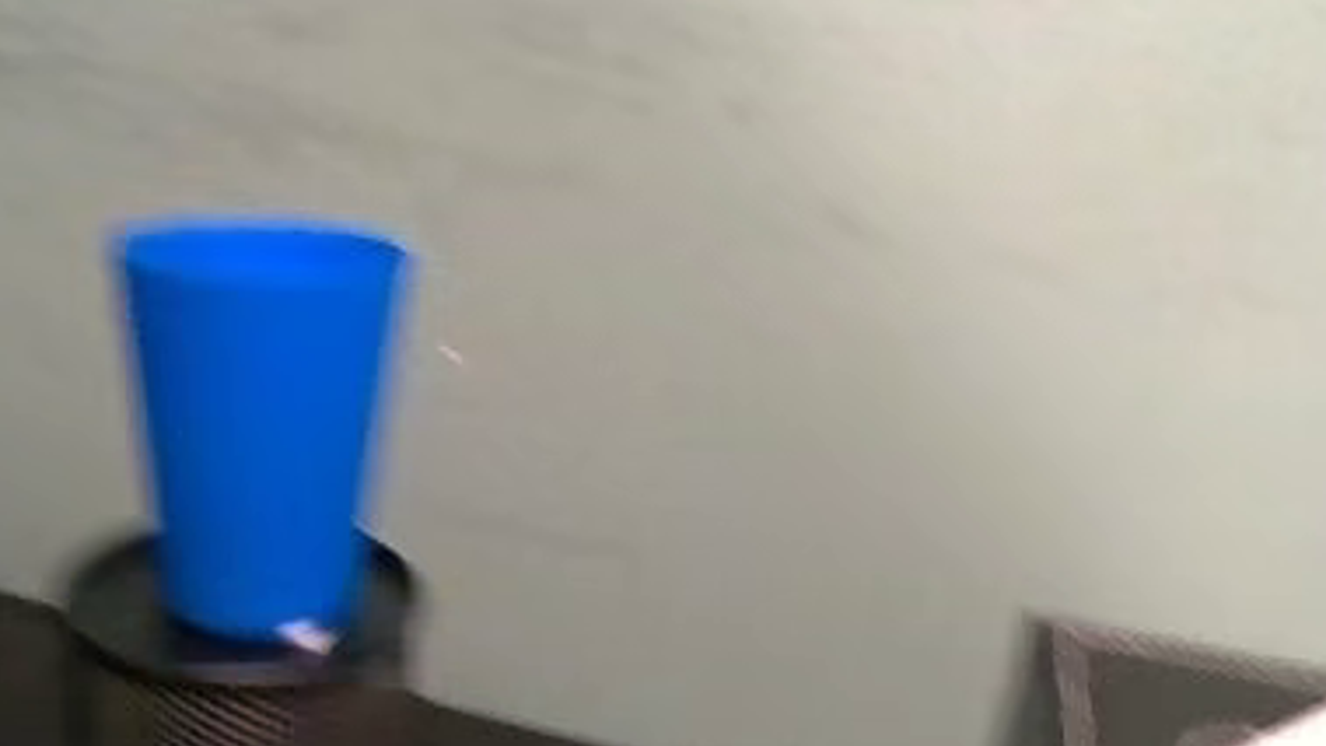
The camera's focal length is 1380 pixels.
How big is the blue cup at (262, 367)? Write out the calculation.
Actual span ≈ 9.6 cm
Endpoints: (262, 218), (262, 639)
Apparent span = 639 − 218 = 421 px
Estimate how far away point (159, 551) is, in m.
0.301
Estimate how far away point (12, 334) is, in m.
0.834
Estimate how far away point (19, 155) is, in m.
0.788
